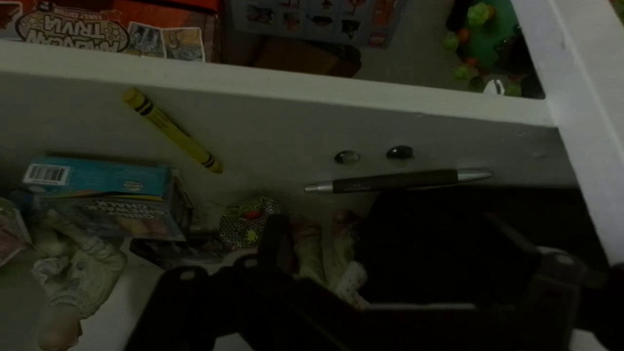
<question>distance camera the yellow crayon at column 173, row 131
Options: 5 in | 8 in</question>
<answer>8 in</answer>
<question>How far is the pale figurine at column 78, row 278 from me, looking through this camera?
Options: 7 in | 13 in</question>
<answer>13 in</answer>
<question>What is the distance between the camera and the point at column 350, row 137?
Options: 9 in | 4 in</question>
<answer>9 in</answer>
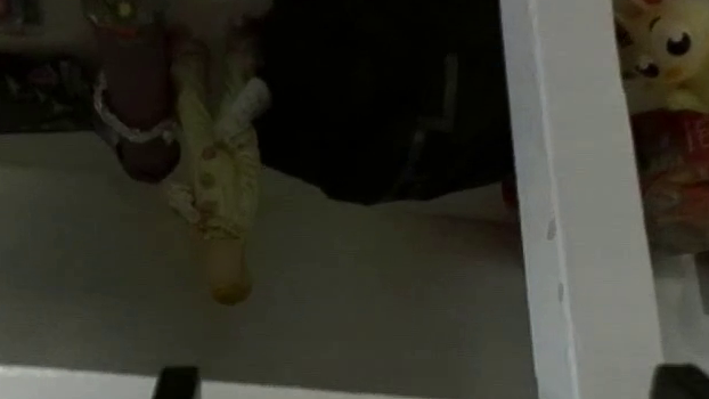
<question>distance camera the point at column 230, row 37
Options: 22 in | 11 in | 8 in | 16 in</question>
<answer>22 in</answer>
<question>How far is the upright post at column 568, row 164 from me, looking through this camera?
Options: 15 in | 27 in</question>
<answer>15 in</answer>
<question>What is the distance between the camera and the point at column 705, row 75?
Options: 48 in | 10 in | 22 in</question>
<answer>22 in</answer>
